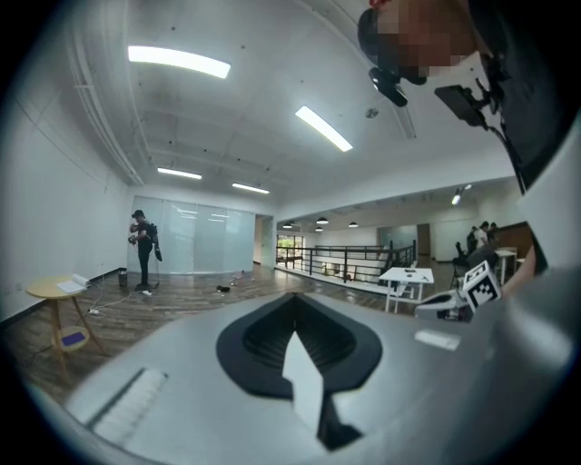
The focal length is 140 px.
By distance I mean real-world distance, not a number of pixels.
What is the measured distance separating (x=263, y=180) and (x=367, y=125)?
3619 millimetres

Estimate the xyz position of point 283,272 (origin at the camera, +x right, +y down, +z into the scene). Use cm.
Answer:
(-30.8, 155.0, 492.5)

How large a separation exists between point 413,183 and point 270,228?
478.8 cm

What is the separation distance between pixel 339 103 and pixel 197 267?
5.370m

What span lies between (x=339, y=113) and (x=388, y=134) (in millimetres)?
1263

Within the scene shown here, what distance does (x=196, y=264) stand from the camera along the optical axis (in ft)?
12.072

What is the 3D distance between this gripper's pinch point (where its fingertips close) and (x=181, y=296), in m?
3.028

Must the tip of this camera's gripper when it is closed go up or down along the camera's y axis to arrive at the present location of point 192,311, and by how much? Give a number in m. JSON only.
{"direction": "down", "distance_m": 1.160}

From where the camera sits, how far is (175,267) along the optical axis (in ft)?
10.748

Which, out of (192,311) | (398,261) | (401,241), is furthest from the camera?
(401,241)

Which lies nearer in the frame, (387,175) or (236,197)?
(387,175)

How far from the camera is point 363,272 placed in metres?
3.570

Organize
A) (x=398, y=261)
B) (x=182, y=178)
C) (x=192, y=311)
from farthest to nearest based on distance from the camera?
(x=182, y=178) → (x=398, y=261) → (x=192, y=311)

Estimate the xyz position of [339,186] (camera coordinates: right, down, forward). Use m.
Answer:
(1.255, -1.155, 3.508)

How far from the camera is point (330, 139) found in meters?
1.865

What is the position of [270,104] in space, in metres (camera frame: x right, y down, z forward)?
(-0.387, -2.292, 2.013)

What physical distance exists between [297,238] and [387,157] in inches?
157.82

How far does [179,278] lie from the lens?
9.683 ft

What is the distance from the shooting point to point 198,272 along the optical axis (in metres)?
3.684

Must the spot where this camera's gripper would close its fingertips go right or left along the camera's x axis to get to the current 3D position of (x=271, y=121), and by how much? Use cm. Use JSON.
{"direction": "left", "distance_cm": 42.5}

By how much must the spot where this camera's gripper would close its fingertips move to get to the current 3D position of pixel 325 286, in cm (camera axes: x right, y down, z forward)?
(83.4, 138.5, 318.8)

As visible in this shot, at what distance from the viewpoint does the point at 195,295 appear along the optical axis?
2.177 meters

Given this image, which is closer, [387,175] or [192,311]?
[192,311]

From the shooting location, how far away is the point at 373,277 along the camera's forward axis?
330.6 cm

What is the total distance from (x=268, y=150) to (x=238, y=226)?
8.829 feet

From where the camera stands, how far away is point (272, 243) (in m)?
5.363

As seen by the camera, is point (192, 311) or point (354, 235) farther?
point (354, 235)
